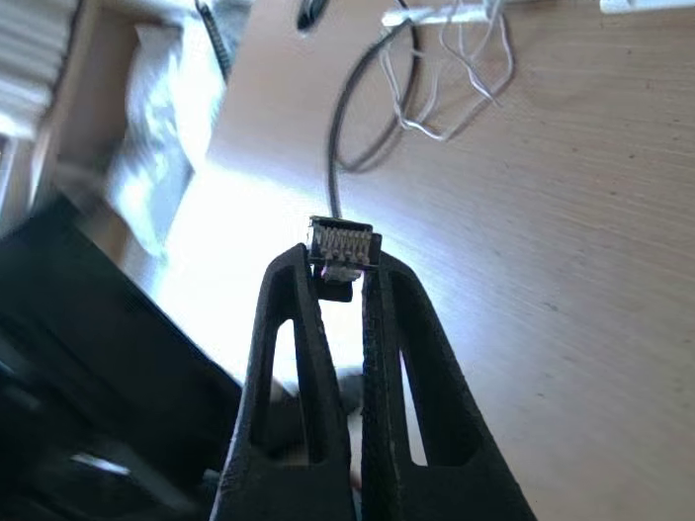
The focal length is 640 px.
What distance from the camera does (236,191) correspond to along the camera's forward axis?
102.3 centimetres

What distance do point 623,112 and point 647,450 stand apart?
0.722ft

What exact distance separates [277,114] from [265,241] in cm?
20.5

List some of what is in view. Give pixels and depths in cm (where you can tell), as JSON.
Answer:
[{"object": "ethernet cable", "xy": [333, 144]}, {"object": "thin white cord", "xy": [452, 81]}, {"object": "wooden table", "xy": [638, 280], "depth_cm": 40.6}]

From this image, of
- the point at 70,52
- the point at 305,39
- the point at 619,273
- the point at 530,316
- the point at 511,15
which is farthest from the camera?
the point at 70,52

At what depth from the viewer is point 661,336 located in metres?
0.39

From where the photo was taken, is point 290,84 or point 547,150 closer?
point 547,150

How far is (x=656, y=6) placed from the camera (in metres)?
0.42

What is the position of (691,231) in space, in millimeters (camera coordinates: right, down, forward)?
(198, -16, 386)

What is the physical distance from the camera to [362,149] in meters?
0.72

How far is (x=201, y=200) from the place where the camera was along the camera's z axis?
1.17 m

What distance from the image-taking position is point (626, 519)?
1.227 feet

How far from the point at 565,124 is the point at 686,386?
0.685ft

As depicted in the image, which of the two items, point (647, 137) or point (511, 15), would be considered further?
point (511, 15)

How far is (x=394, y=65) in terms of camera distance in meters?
0.71

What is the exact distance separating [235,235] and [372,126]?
1.144ft

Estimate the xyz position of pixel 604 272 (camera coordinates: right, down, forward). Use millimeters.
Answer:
(165, 8, 427)

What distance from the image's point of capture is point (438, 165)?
603mm
